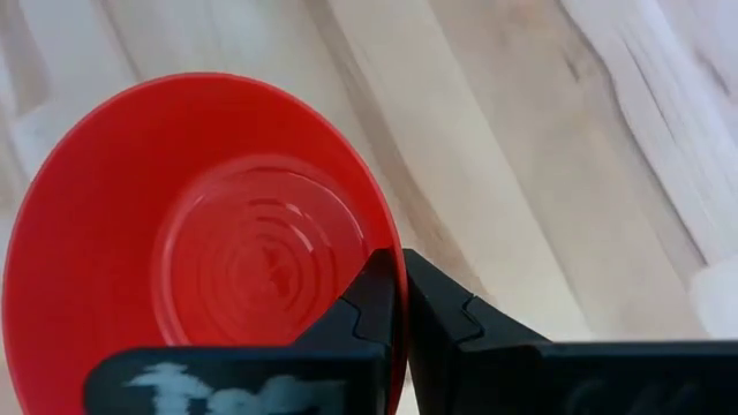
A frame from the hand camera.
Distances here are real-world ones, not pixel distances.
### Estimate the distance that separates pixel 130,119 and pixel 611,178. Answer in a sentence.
I'd say 7.7 inches.

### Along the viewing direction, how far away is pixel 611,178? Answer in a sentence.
It's about 6.8 inches away.

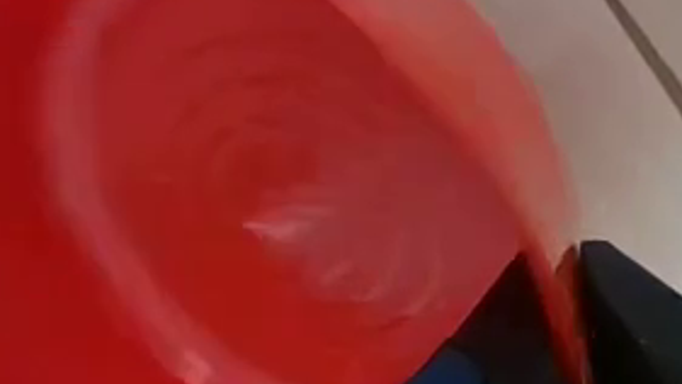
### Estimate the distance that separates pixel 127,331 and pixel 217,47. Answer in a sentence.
I'd say 2.1 inches.

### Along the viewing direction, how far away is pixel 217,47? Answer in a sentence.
It's about 5.5 inches away.

